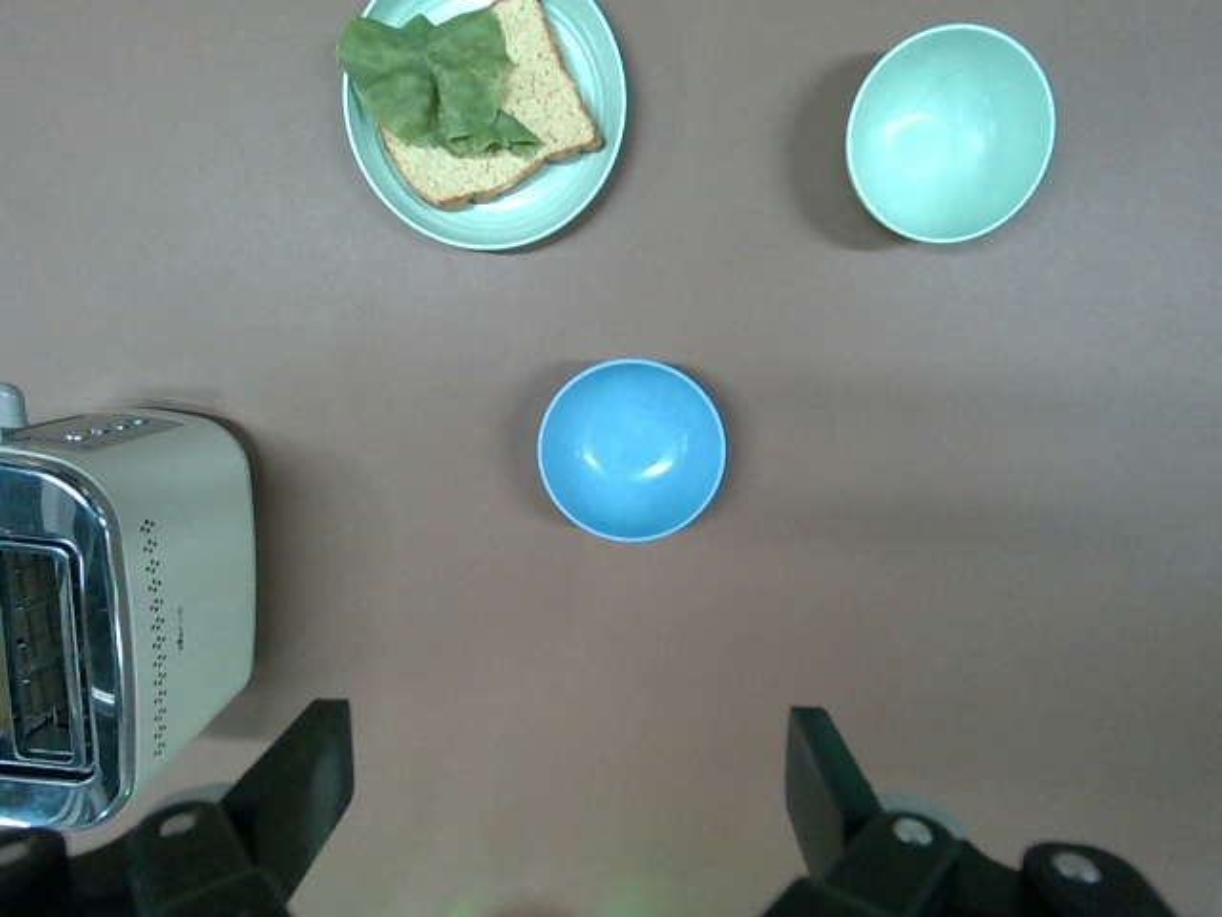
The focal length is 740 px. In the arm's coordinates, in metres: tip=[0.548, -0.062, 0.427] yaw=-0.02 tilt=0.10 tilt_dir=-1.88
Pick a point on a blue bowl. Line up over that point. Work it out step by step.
Blue bowl: at (631, 430)
Spot straight below the gripper: (619, 446)
Gap right in the picture ≈ 0.009 m
Gap up in the picture ≈ 0.012 m
Picture right, in the arm's axes = (cos(yaw), sin(yaw)) = (cos(-0.02), sin(-0.02)) = (1.000, -0.020)
Picture up, in the arm's axes = (-sin(yaw), cos(yaw)) = (0.020, 1.000)
Move = gap right × picture right + gap up × picture up = 0.009 × (1.000, -0.020) + 0.012 × (0.020, 1.000) = (0.009, 0.012) m
New position = tip + move = (0.548, -0.062) + (0.009, 0.012) = (0.557, -0.050) m
Length of the move = √(0.009² + 0.012²) = 0.015 m
Lined up to begin with (within 0.02 m)? 0.015 < 0.02, so yes
